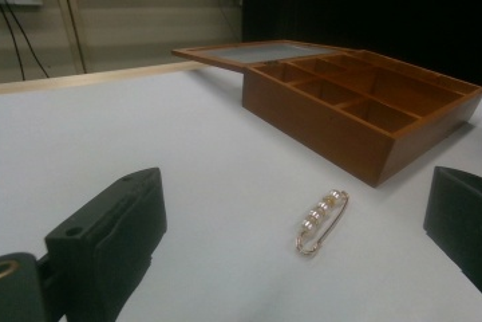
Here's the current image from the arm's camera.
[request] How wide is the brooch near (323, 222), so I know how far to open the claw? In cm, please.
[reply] approx. 2.0 cm
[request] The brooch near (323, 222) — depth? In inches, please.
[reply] approx. 8.6 in
